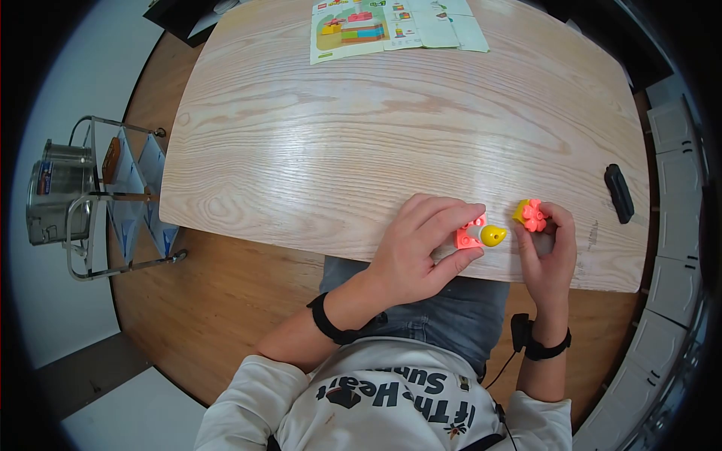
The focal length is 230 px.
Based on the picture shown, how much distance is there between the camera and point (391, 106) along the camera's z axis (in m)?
0.276

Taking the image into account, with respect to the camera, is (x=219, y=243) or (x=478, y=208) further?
(x=219, y=243)

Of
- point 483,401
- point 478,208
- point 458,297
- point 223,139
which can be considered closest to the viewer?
point 478,208

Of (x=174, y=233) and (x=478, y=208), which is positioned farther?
(x=174, y=233)

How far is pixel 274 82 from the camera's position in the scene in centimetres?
29.7

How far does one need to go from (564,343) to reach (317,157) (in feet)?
1.487

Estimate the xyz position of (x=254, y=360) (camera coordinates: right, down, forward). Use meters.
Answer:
(-0.155, 0.174, 0.268)

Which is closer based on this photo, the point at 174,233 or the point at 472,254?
the point at 472,254

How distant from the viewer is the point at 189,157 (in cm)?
33.5

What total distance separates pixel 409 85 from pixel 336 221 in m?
0.219

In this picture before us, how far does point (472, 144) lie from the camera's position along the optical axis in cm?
26.6

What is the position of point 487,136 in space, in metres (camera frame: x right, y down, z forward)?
(0.167, -0.138, 0.260)

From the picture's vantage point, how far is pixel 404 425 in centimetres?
19.0

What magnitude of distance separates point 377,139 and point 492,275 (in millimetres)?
238

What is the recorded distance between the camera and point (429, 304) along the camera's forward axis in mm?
435

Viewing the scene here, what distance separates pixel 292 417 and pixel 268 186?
302 millimetres

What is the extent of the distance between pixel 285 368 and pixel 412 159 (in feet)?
1.051

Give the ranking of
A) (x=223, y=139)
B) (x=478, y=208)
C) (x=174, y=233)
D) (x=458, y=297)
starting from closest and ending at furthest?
(x=478, y=208), (x=223, y=139), (x=458, y=297), (x=174, y=233)

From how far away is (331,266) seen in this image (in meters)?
0.458

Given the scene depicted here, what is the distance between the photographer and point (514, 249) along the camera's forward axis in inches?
10.52

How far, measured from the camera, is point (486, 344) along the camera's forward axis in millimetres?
394

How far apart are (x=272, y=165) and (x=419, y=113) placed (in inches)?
8.57

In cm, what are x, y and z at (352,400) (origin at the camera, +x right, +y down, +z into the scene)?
(-1.3, 18.8, 22.1)
